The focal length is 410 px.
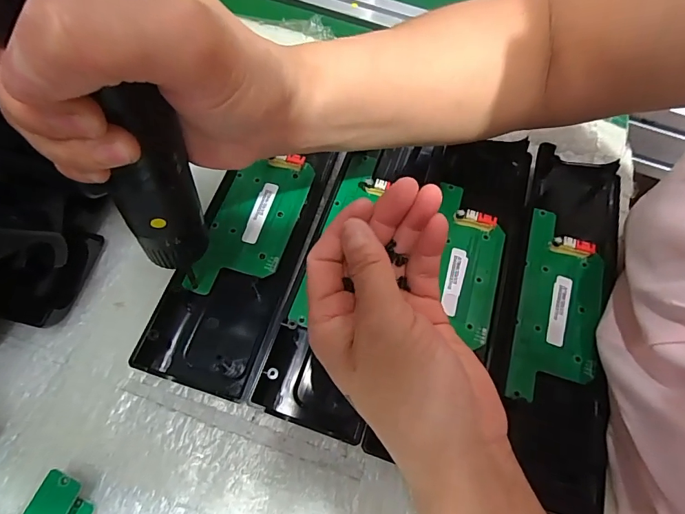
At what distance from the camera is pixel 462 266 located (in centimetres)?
28.0

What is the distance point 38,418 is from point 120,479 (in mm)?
62

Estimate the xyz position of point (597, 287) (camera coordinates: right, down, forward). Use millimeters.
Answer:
(172, 21, 280)

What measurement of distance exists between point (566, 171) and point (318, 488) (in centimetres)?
29.0

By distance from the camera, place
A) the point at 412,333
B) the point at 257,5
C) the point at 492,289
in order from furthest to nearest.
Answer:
1. the point at 257,5
2. the point at 492,289
3. the point at 412,333

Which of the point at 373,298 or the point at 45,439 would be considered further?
the point at 45,439

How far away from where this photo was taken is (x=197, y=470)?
0.743 feet

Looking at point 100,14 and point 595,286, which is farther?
point 595,286

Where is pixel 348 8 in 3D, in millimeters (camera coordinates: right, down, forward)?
(6, -246, 411)

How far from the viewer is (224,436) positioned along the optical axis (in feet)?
0.777

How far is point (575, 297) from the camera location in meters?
0.277

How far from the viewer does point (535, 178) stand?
0.323 m

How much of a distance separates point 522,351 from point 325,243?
0.148 metres

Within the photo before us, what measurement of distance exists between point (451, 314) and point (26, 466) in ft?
0.857

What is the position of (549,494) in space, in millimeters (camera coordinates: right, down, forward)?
(117, 135, 234)

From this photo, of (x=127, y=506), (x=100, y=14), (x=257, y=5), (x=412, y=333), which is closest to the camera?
(x=100, y=14)

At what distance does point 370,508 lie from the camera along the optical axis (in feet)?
0.743

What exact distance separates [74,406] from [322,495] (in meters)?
0.153

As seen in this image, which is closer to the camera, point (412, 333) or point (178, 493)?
point (412, 333)

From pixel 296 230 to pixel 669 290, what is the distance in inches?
8.07

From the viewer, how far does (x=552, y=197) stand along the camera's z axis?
316 millimetres

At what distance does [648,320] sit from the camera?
0.626ft

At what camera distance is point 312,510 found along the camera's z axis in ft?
0.737
